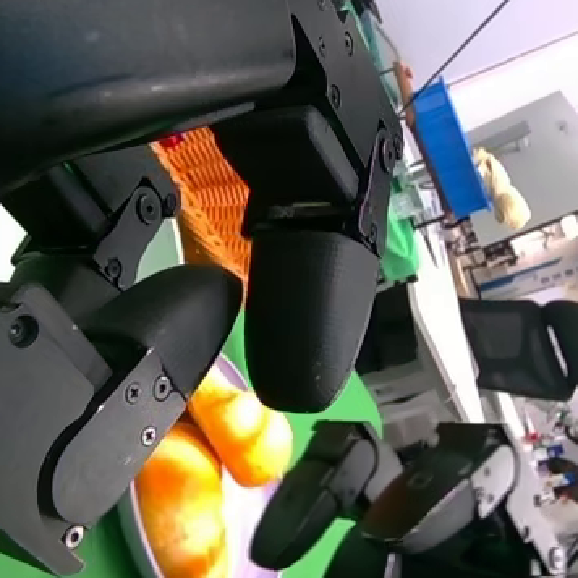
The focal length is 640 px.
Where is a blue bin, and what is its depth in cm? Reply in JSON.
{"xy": [446, 162], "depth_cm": 117.8}
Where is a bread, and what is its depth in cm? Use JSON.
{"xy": [187, 493], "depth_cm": 37.3}
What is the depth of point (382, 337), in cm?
157.6
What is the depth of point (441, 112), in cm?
116.1
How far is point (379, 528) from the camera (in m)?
0.225
